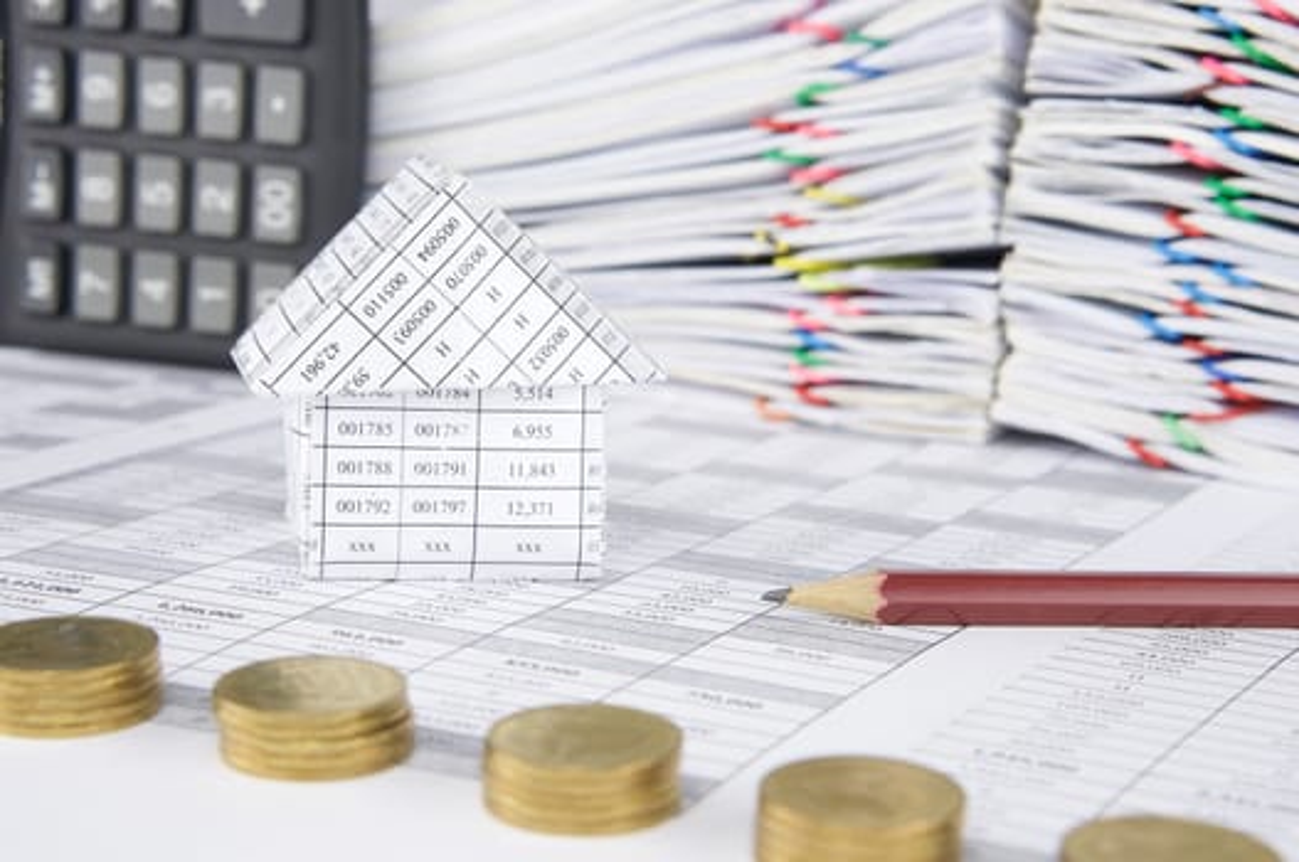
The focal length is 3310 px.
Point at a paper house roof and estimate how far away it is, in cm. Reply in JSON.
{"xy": [435, 306], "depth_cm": 44.2}
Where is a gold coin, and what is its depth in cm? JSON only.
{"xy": [314, 717], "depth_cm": 37.2}
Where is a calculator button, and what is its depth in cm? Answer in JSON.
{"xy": [279, 104], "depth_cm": 58.0}
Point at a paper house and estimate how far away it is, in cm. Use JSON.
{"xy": [439, 392], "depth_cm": 44.4}
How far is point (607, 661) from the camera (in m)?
0.411
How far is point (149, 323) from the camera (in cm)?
59.2
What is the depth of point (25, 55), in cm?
59.5
